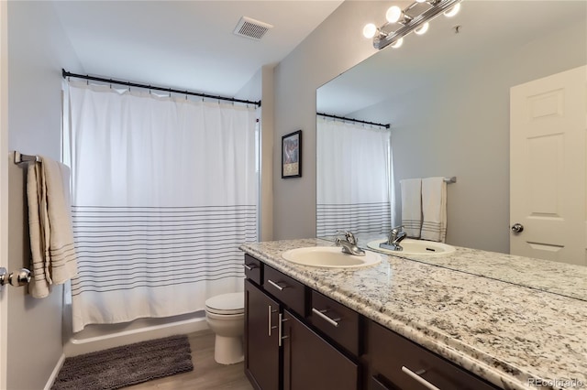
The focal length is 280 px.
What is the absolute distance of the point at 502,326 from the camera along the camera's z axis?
0.64m

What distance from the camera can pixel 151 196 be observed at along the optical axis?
7.59 feet

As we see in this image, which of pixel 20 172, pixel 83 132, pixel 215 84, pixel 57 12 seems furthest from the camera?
pixel 215 84

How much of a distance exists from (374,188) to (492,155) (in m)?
0.65

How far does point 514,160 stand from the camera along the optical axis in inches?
39.5

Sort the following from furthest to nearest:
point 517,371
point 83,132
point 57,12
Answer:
point 83,132 → point 57,12 → point 517,371

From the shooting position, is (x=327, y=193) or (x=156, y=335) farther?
(x=156, y=335)

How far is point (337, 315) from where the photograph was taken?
927 mm

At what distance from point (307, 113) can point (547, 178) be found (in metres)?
1.53

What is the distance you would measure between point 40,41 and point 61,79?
0.47 metres

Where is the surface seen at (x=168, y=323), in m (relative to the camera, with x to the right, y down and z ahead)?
(-1.08, 1.12, 2.46)

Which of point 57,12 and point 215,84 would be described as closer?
point 57,12

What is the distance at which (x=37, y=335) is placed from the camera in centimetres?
156

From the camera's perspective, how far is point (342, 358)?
0.90m

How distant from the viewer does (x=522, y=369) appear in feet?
1.57

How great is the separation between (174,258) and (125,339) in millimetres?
732

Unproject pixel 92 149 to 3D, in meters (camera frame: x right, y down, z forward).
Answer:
(-1.52, -0.34, 2.14)

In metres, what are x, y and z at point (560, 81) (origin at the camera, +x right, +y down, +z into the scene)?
(0.83, -0.36, 0.88)

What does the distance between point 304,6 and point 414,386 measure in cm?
201

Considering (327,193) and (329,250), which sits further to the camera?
(327,193)

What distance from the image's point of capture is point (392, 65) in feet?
4.97

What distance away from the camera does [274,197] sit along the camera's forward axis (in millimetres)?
2648

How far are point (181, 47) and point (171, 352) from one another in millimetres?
2367
